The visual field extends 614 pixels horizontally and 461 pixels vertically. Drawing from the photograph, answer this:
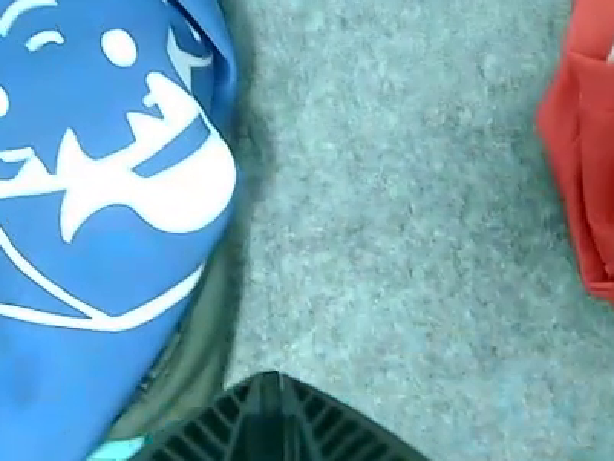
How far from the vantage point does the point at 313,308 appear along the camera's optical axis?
0.260 meters

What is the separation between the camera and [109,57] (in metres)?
0.233

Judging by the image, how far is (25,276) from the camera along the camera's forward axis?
229 millimetres

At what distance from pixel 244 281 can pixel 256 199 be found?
32 millimetres

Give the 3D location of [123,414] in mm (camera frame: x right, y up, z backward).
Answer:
(-66, -66, -246)

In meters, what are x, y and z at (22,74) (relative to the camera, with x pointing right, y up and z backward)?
(-0.092, 0.050, -0.230)

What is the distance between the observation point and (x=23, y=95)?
229 millimetres

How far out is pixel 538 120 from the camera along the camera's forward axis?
23.9cm

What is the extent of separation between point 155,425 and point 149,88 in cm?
11.9

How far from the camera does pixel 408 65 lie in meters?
0.263

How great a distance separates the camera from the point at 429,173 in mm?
257

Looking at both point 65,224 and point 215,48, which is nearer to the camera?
point 65,224

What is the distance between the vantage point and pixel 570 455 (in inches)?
9.23

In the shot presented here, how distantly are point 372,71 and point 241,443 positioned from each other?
0.184 metres

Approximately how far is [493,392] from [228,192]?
118 millimetres

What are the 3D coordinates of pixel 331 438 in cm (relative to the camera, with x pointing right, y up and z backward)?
(0.4, -3.3, -10.9)

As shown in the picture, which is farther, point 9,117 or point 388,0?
point 388,0

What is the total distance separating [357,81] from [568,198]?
0.292 ft

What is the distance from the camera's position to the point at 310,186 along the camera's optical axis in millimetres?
266

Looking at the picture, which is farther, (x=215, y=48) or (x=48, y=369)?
(x=215, y=48)

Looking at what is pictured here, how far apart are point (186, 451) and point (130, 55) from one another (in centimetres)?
16.2
